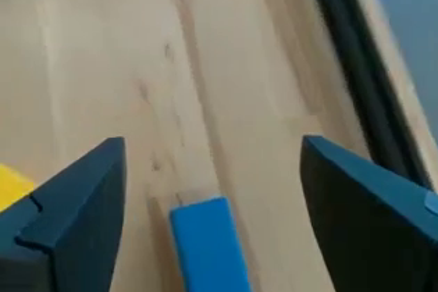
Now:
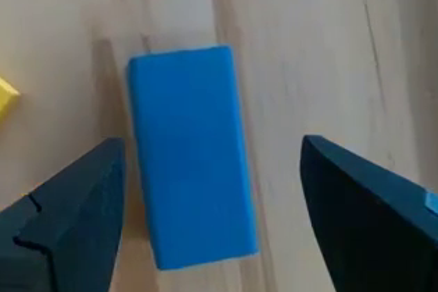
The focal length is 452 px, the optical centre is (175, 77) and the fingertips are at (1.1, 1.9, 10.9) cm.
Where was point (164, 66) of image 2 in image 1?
[192, 212]
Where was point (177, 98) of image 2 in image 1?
[201, 230]
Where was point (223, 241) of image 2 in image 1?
out of view
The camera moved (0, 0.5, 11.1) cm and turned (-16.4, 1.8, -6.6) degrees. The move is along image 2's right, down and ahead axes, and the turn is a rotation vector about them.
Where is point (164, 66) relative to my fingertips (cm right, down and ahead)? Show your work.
Match in image 1: (192, 212)
Lens distortion: small, but the point shifts too little to triangulate reliably
Depth ≈ 12.5 cm
Right of the camera = (x − centre x) × depth / focal length = (164 − 175) × 12.5 / 452 = -0.3 cm
Down from the camera = (y − centre y) × depth / focal length = (66 − 77) × 12.5 / 452 = -0.3 cm
Offset = (right, down, depth) − fingertips = (-0.3, -0.3, 12.5) − (1.1, 1.9, 10.9) = (-1.4, -2.2, 1.6) cm
Between the fingers? no
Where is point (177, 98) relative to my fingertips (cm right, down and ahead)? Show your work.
Match in image 1: (201, 230)
Lens distortion: small
Without the rotation = (201, 230) rotated by (16.4, -1.8, 6.6) degrees = (176, 96)
Parallax in y = 96 − 98 = -2 px, too small to triangulate
Depth ≈ 12.5 cm
Right of the camera = (x − centre x) × depth / focal length = (177 − 175) × 12.5 / 452 = 0.1 cm
Down from the camera = (y − centre y) × depth / focal length = (98 − 77) × 12.5 / 452 = 0.6 cm
Offset = (right, down, depth) − fingertips = (0.1, 0.6, 12.5) − (1.1, 1.9, 10.9) = (-1.0, -1.3, 1.6) cm
Between the fingers? no
